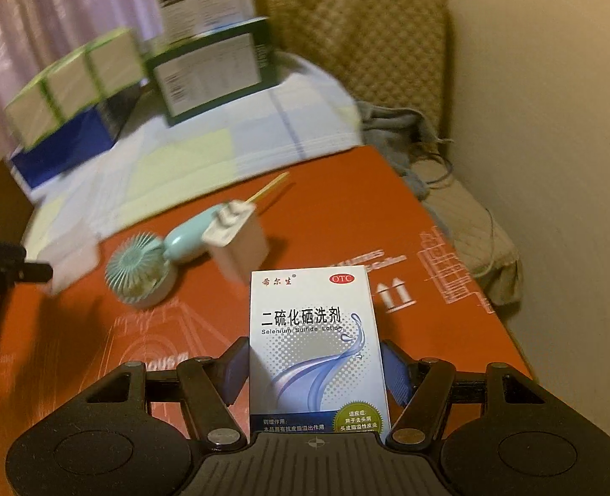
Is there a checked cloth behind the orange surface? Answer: Yes, a pale checked cloth lies behind the orange surface.
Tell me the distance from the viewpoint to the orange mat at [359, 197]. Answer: around 29.7 cm
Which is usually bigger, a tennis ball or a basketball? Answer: A basketball is bigger than a tennis ball.
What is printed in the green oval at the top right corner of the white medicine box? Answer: The oval at the top right of the box is red, not green, and it says OTC.
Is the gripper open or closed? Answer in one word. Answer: Open
